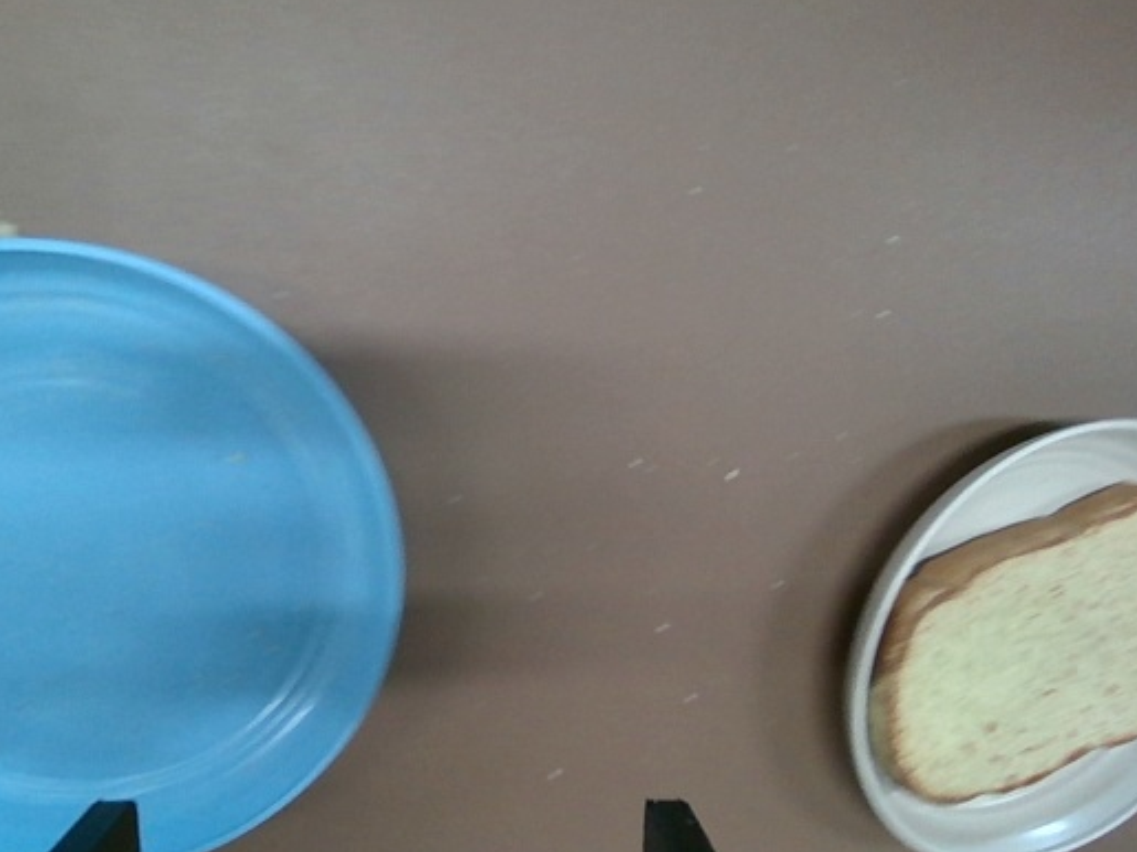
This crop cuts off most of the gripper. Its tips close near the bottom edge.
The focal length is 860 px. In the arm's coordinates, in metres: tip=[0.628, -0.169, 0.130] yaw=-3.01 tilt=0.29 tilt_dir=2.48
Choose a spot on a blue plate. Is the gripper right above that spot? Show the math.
Blue plate: pixel (71, 541)
Spot straight below the gripper: (340, 586)
Error right in the image ≈ -0.081 m
Error up in the image ≈ 0.020 m
Image right, in the arm's axes = (cos(yaw), sin(yaw)) = (cos(-3.01), sin(-3.01)) = (-0.991, -0.131)
Image up, in the arm's axes = (-sin(yaw), cos(yaw)) = (0.131, -0.991)
Move = error right × image right + error up × image up = -0.081 × (-0.991, -0.131) + 0.020 × (0.131, -0.991) = (0.083, -0.009) m
New position = tip + move = (0.628, -0.169) + (0.083, -0.009) = (0.711, -0.178) m
Length of the move = √(0.083² + (-0.009)²) = 0.083 m
Lined up (within 0.02 m)? 0.083 ≥ 0.02, so no
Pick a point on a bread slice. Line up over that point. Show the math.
Bread slice: pixel (1012, 652)
Spot straight below the gripper: (340, 586)
Error right in the image ≈ 0.263 m
Error up in the image ≈ -0.056 m
Image right, in the arm's axes = (cos(yaw), sin(yaw)) = (cos(-3.01), sin(-3.01)) = (-0.991, -0.131)
Image up, in the arm's axes = (-sin(yaw), cos(yaw)) = (0.131, -0.991)
Move = error right × image right + error up × image up = 0.263 × (-0.991, -0.131) + (-0.056) × (0.131, -0.991) = (-0.268, 0.021) m
New position = tip + move = (0.628, -0.169) + (-0.268, 0.021) = (0.360, -0.148) m
Length of the move = √((-0.268)² + 0.021²) = 0.269 m
Lined up before the move (within 0.02 m)? 0.269 ≥ 0.02, so no
